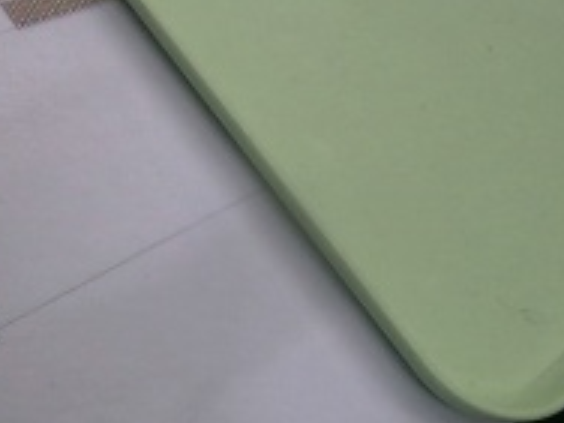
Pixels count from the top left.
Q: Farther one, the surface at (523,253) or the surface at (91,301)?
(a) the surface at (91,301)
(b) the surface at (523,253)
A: b
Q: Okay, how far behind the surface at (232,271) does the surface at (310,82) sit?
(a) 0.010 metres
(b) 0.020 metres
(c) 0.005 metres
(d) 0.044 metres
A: d
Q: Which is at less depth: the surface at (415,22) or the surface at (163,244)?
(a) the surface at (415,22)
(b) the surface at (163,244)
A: b
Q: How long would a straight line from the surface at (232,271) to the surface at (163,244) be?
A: 0.023 metres
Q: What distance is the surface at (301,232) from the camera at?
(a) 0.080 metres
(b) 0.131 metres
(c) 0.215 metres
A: c
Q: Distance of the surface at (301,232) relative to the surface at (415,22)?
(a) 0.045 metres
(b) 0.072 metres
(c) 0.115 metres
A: c
